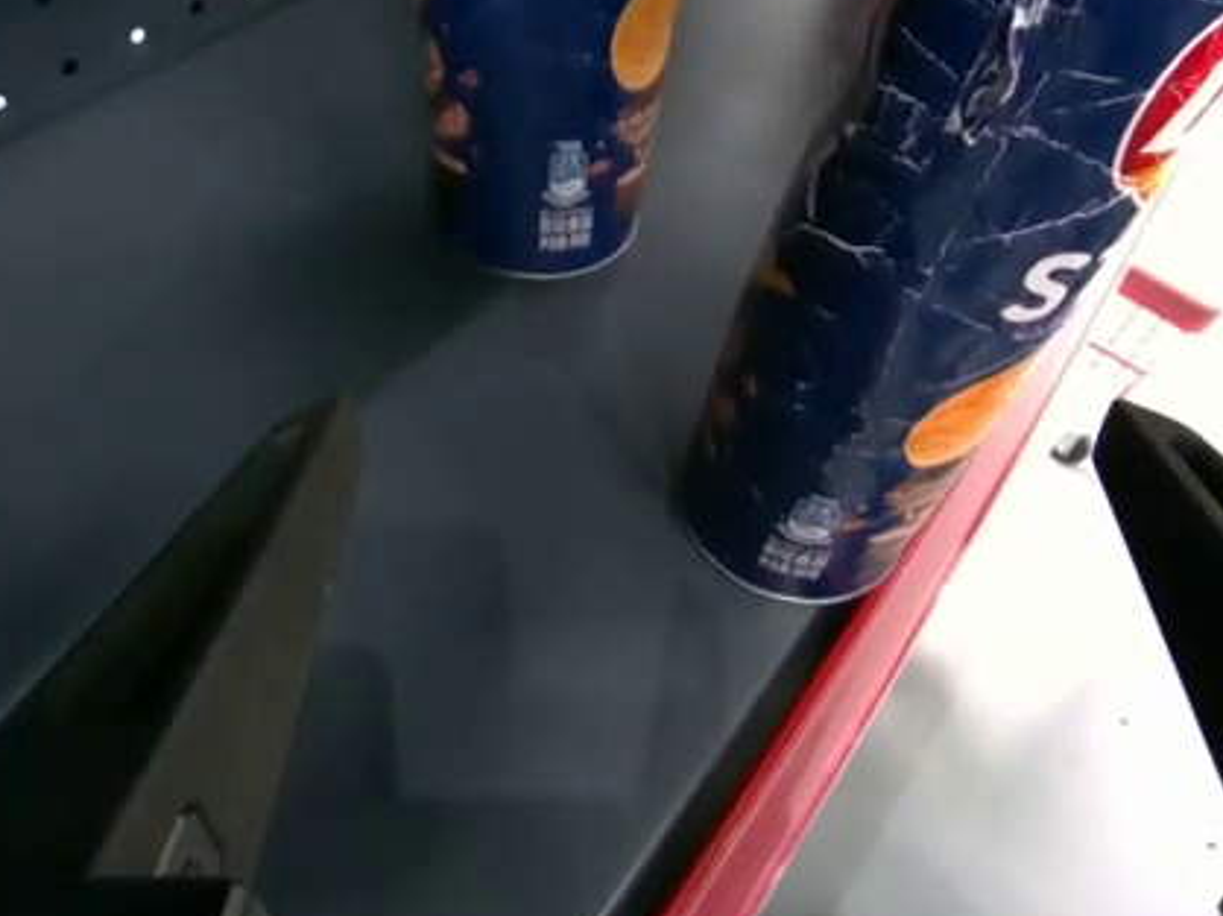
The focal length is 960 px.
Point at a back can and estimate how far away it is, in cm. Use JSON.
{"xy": [1063, 36], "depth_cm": 13.7}
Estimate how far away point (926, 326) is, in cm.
18.3
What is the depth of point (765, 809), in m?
0.232
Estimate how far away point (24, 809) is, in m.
0.069
